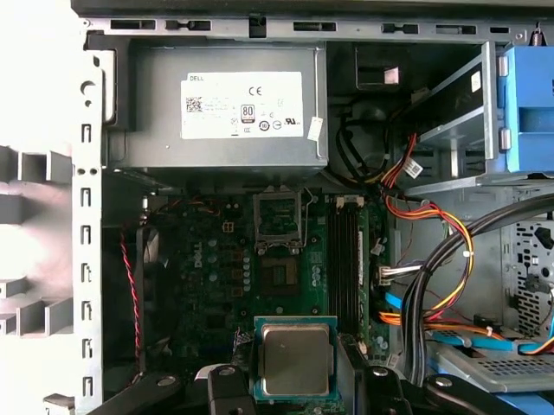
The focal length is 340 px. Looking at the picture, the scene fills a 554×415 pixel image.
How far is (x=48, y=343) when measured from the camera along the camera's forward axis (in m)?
0.356

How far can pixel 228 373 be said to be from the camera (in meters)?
0.108

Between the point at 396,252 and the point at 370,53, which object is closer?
the point at 370,53

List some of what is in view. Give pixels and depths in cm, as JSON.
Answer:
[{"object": "cpu", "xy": [296, 358], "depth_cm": 15.2}]

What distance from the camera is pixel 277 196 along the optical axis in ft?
1.190

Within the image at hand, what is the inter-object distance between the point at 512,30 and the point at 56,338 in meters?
0.483

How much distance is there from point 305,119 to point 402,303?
0.195m

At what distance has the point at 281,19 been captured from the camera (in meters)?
0.214

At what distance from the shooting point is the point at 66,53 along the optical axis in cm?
36.8

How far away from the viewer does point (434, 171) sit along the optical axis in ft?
1.242

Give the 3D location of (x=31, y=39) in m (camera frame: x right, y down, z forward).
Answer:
(-0.266, -0.187, 0.367)

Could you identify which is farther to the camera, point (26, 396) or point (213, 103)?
point (26, 396)

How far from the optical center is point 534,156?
0.217m

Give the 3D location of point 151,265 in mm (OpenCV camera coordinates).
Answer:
(-94, 40, 255)

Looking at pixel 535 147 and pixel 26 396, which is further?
pixel 26 396

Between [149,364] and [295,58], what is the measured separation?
223 mm

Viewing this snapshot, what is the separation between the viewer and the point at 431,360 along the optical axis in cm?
31.2

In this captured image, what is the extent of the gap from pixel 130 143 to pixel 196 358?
0.790 ft
